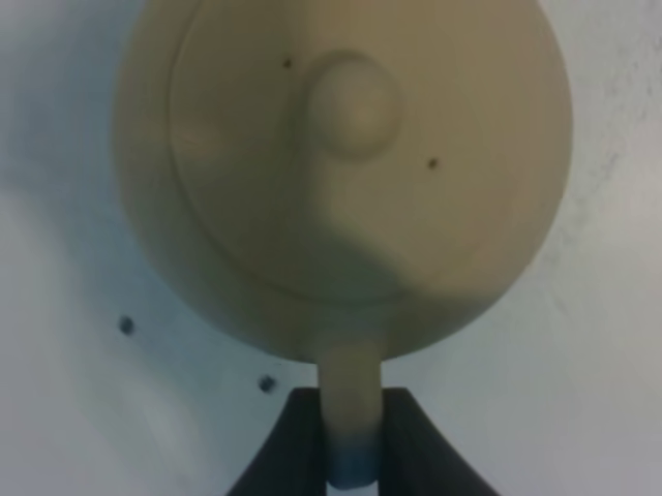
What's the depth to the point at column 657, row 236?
22.1 cm
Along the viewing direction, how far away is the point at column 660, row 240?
22.2 cm
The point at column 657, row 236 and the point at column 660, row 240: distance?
0.2 cm
